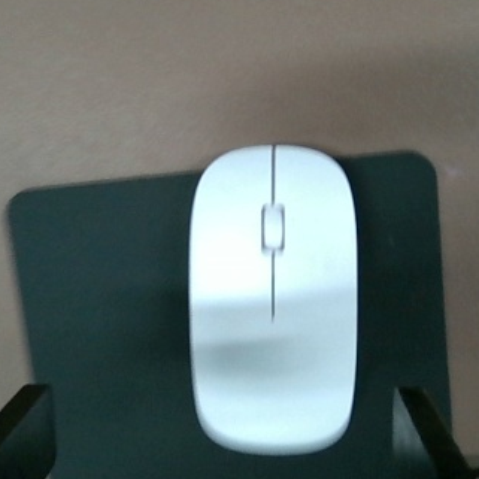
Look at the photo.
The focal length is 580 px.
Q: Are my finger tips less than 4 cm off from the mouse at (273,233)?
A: no
